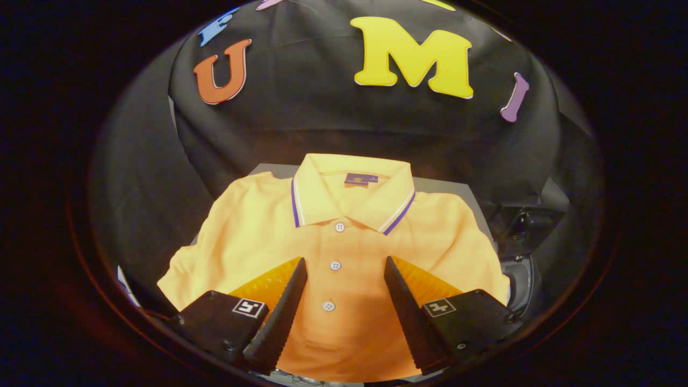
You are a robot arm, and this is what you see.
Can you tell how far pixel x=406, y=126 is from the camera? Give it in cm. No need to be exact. 49
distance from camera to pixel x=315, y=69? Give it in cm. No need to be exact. 37
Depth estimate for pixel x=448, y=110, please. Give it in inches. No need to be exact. 17
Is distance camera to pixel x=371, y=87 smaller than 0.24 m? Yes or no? No.
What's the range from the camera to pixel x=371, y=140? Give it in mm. 542
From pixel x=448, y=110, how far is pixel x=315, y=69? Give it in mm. 441
